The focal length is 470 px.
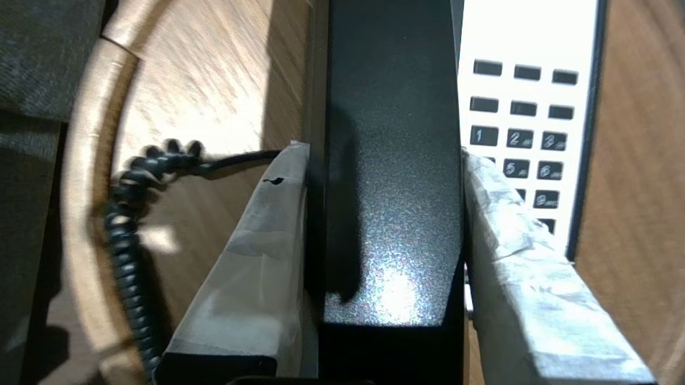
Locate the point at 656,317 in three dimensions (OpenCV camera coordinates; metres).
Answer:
(0.206, 0.082, 0.306)

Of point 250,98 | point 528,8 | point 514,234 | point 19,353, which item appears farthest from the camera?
point 19,353

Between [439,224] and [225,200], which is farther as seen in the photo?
[225,200]

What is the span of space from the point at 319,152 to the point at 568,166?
168 millimetres

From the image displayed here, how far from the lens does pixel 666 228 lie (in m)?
0.303

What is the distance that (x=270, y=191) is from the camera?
96mm

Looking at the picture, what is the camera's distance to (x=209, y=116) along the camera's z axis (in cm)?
23.9

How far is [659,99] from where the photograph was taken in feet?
0.988

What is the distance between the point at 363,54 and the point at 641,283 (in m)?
0.286

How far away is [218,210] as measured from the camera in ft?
0.789

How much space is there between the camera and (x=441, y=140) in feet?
0.331

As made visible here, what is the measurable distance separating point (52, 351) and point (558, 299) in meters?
0.888

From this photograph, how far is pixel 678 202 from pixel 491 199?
28.6 cm

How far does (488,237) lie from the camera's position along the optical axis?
0.277ft

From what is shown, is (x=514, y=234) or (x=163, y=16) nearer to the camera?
(x=514, y=234)

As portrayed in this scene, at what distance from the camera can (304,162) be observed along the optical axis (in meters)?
0.108

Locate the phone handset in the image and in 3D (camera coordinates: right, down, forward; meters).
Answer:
(392, 157), at (0.011, -0.008, 0.099)

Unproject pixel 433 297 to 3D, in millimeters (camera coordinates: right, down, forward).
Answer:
(18, 20, 91)
